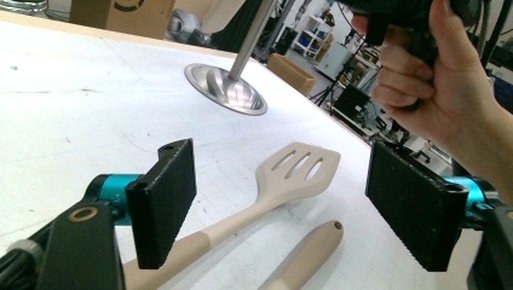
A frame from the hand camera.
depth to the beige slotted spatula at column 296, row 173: 10.8 inches.
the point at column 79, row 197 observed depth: 6.6 inches.
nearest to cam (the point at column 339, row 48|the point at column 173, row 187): The point at column 173, row 187.
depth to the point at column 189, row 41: 92.8 inches.
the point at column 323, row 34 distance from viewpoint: 185.5 inches.
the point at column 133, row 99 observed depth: 11.1 inches.
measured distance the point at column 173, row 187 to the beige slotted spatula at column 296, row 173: 8.0 inches.
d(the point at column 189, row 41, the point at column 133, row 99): 90.8 inches.
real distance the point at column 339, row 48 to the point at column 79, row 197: 196.6 inches.
